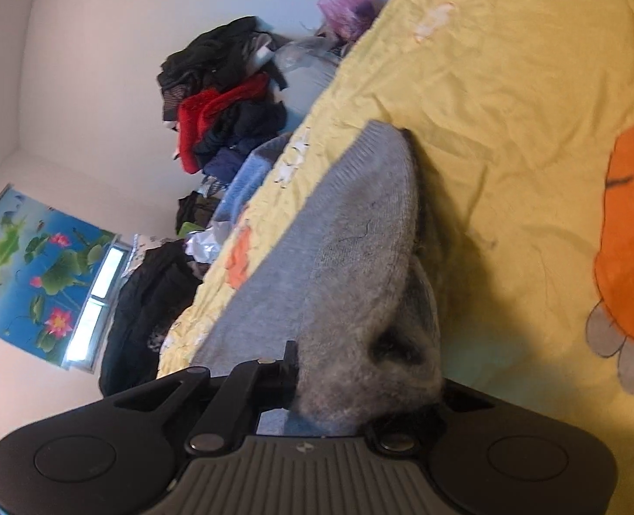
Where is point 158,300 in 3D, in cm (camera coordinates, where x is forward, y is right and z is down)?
(85.0, -45.7, 12.0)

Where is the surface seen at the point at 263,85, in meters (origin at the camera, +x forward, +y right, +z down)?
(1.534, -0.273, -0.913)

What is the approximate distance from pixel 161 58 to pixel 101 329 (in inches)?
78.72

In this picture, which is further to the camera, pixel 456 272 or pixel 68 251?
pixel 68 251

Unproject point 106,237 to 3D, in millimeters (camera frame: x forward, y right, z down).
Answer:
(2321, -1767, -190)

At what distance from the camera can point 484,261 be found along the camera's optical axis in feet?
0.443

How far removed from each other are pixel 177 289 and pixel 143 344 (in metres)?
0.203

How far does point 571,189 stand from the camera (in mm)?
102

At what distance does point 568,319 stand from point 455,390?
57 millimetres

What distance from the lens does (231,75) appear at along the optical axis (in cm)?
147.3

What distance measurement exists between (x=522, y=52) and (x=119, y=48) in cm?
254.8

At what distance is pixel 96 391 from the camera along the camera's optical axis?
1689 mm

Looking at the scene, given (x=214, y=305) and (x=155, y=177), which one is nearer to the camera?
(x=214, y=305)

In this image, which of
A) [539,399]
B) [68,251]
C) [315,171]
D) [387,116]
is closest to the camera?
[539,399]

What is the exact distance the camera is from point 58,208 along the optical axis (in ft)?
6.980

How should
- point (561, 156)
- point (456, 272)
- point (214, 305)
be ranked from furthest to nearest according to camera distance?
point (214, 305), point (456, 272), point (561, 156)

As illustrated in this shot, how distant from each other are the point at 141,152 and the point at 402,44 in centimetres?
265.8

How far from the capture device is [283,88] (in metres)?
1.528

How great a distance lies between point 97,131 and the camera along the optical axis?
6.974 ft

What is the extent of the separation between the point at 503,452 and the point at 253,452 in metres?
0.049

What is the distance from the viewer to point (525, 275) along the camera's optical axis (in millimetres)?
113

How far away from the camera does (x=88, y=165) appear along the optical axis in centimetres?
236.0

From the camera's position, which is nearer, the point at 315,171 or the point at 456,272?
the point at 456,272
